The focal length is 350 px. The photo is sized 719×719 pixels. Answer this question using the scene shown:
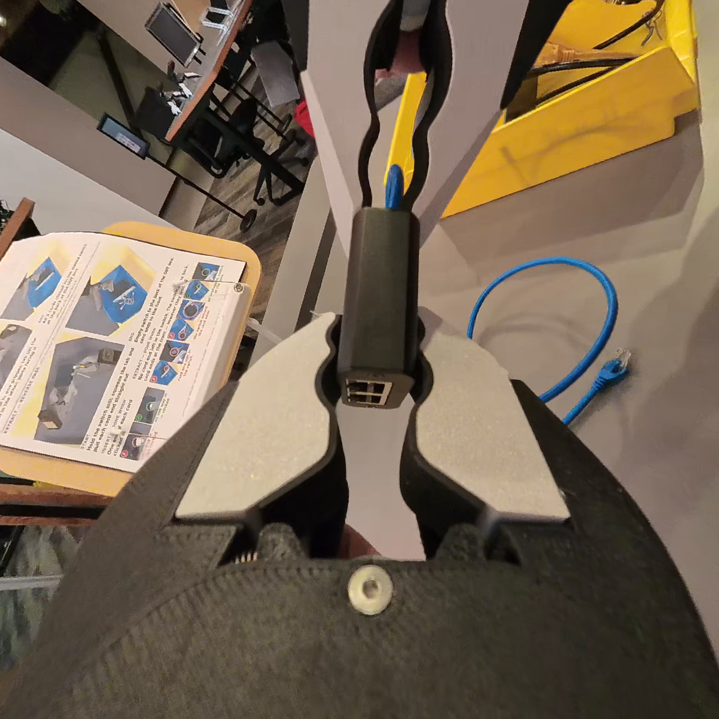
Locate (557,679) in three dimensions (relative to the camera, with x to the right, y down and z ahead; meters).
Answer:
(0.023, 0.037, 0.042)

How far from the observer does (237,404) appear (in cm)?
8.7

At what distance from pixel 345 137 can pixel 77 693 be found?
134 mm

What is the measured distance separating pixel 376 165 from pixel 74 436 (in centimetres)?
63.9

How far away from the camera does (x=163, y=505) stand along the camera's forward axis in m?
0.07

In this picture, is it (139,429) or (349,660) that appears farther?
(139,429)

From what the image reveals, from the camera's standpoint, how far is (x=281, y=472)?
0.07 meters

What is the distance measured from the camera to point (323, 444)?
3.00 inches

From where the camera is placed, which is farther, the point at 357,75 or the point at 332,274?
the point at 332,274

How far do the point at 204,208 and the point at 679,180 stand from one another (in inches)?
213.82

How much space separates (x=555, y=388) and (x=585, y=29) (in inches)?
17.27

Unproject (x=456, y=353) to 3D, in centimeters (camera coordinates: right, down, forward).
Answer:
(2.8, -0.2, 10.1)

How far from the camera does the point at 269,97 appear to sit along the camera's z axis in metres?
3.15

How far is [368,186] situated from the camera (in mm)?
124

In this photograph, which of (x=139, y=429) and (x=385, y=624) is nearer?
(x=385, y=624)

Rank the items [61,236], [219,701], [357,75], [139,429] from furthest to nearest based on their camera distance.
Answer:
1. [61,236]
2. [139,429]
3. [357,75]
4. [219,701]

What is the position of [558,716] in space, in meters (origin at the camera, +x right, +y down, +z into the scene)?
(0.022, 0.039, 0.040)

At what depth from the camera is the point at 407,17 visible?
13.0cm

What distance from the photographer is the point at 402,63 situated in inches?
5.90

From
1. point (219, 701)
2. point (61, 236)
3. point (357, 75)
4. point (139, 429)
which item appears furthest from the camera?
point (61, 236)

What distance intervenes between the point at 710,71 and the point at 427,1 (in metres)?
0.38

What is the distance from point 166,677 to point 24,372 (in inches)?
21.69

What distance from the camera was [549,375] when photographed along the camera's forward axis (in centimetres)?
32.6
